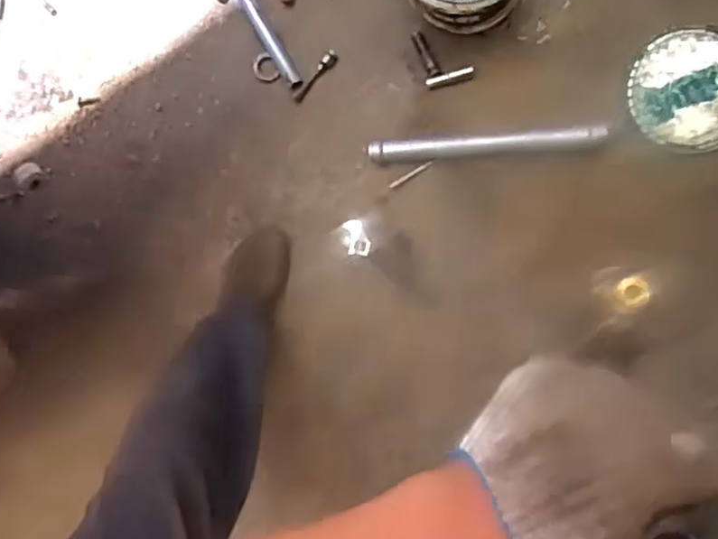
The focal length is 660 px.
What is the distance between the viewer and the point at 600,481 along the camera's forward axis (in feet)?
0.92

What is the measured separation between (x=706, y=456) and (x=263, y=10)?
1056 millimetres

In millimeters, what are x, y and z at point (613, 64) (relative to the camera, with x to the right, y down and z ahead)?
(409, -330, 1039)

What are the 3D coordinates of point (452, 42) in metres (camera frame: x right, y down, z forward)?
(0.158, -0.380, 1.087)

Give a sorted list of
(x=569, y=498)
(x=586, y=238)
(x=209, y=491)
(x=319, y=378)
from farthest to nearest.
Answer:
(x=319, y=378) → (x=586, y=238) → (x=209, y=491) → (x=569, y=498)

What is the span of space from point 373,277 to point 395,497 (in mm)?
818

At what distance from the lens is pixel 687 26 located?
1009mm

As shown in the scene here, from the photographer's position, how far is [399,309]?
3.673ft

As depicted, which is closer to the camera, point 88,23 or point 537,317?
point 537,317

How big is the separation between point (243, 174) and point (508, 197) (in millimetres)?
460

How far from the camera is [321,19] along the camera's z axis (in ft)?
3.69

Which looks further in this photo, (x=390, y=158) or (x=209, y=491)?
(x=390, y=158)

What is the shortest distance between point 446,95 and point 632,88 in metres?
0.30

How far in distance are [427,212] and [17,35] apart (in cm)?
83.6

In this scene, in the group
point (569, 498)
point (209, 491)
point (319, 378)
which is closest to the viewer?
point (569, 498)

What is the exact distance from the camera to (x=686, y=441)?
1.08 m

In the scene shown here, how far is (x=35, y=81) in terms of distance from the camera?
4.015 ft

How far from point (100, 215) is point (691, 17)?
1.04m

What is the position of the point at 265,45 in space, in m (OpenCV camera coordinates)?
(-0.162, -0.388, 1.128)

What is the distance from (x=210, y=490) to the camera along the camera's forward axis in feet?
2.17

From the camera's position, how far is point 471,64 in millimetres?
1080

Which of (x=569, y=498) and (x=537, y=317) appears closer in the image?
(x=569, y=498)

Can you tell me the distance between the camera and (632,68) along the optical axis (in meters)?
1.04
